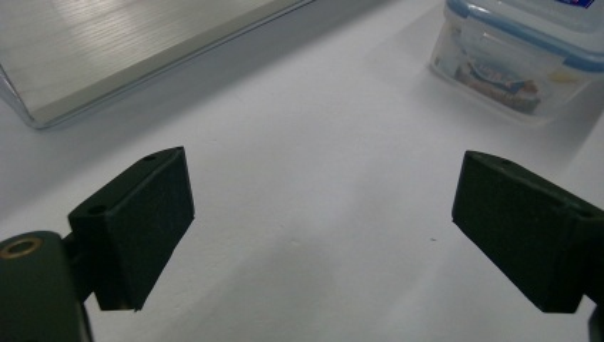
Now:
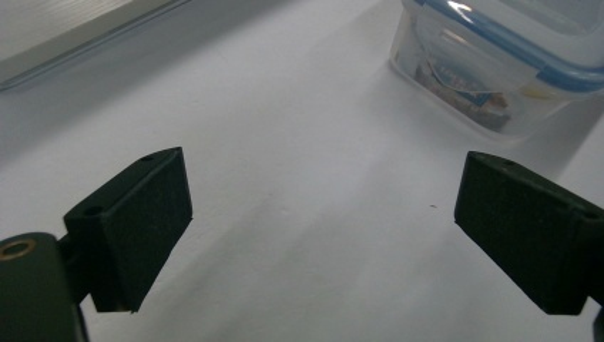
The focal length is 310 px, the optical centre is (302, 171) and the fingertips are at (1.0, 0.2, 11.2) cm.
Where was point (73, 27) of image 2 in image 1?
[110, 74]
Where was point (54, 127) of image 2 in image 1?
[88, 161]
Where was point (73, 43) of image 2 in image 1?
[109, 87]
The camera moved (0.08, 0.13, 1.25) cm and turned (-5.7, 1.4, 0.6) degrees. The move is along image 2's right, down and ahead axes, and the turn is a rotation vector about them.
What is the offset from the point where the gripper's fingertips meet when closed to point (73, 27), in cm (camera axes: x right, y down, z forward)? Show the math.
Same point in image 1: (110, 74)
Lens distortion: small
With the camera's turn undone = (110, 74) rotated by (5.7, -1.4, -0.6) degrees = (91, 39)
Disparity in x = 91 - 73 = 18 px
Pixels from centre = 91 - 302 = -211 px
Depth = (focal length * move right - pixels from centre * move ahead) / disparity = (310 * 0.08 - (-211) * 1.25) / 18 = (24.8 - (-263.75)) / 18 = 288.55 / 18 = 16.0 cm
Right of the camera = (x - centre x) * depth / focal length = (73 - 302) * 16.0 / 310 = -11.8 cm
Down from the camera = (y - centre y) * depth / focal length = (27 - 171) * 16.0 / 310 = -7.4 cm
Offset = (right, down, depth) - fingertips = (-11.8, -7.4, 16.0) - (1.0, 0.2, 11.2) = (-12.8, -7.6, 4.8) cm
Would the fingertips close on that exact spot? no
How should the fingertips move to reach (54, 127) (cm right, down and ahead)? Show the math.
Same point in image 1: (88, 161)
Lens distortion: small
With the camera's turn undone = (88, 161) rotated by (5.7, -1.4, -0.6) degrees = (75, 132)
Disparity in x = 75 - 54 = 21 px
Pixels from centre = 75 - 302 = -227 px
Depth = (focal length * move right - pixels from centre * move ahead) / disparity = (310 * 0.08 - (-227) * 1.25) / 21 = (24.8 - (-283.75)) / 21 = 308.55 / 21 = 14.7 cm
Right of the camera = (x - centre x) * depth / focal length = (54 - 302) * 14.7 / 310 = -11.8 cm
Down from the camera = (y - centre y) * depth / focal length = (127 - 171) * 14.7 / 310 = -2.1 cm
Offset = (right, down, depth) - fingertips = (-11.8, -2.1, 14.7) - (1.0, 0.2, 11.2) = (-12.8, -2.3, 3.5) cm
Would the fingertips close on that exact spot? no
